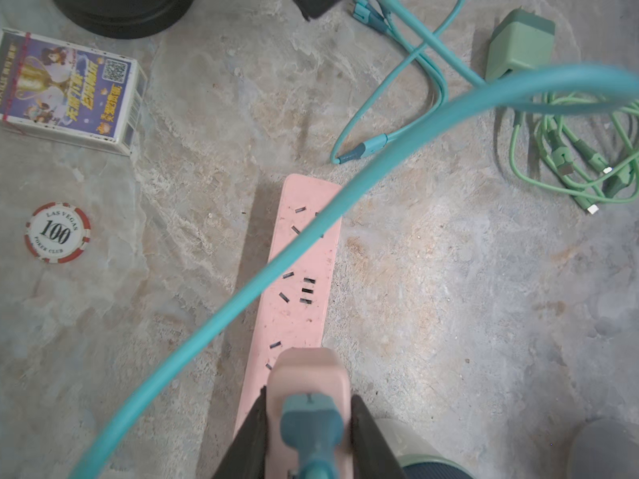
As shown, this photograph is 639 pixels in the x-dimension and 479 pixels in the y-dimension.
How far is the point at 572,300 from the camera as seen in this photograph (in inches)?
9.23

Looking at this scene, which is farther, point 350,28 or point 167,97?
point 350,28

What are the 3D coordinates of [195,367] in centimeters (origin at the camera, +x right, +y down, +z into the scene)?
(-8.5, 8.2, 17.8)

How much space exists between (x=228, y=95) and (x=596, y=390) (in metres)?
0.373

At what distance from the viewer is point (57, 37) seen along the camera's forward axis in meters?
0.195

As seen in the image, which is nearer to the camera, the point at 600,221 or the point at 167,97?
the point at 167,97

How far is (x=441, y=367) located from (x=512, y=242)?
117mm

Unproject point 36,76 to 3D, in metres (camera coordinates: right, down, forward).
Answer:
(-0.186, -0.101, 0.174)

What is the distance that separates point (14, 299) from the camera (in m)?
0.165

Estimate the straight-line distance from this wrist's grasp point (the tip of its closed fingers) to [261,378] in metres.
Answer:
0.075

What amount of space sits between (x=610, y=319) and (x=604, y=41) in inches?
9.96

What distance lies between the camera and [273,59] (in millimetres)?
221

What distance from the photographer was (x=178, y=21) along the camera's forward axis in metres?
0.211

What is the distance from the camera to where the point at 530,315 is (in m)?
0.226

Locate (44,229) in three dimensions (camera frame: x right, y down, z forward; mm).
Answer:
(-186, -6, 174)

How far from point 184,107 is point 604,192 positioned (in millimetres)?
368

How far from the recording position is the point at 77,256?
0.573ft

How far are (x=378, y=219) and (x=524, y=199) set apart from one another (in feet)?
0.446

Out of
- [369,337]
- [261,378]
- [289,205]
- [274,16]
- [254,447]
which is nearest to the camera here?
[254,447]

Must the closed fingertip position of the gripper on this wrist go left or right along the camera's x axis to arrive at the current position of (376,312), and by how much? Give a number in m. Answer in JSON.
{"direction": "right", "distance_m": 0.047}

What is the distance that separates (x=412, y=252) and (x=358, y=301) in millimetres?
58

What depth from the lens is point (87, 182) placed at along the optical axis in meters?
0.183

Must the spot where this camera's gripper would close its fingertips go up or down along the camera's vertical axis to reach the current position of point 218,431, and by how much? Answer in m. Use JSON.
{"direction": "down", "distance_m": 0.067}

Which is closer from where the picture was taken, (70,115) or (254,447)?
(254,447)

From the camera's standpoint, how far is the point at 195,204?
194mm

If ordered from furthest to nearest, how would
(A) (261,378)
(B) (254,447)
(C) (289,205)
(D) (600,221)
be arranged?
1. (D) (600,221)
2. (C) (289,205)
3. (A) (261,378)
4. (B) (254,447)

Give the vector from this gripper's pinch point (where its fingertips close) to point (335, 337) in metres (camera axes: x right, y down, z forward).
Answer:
(0.015, 0.014, 0.104)
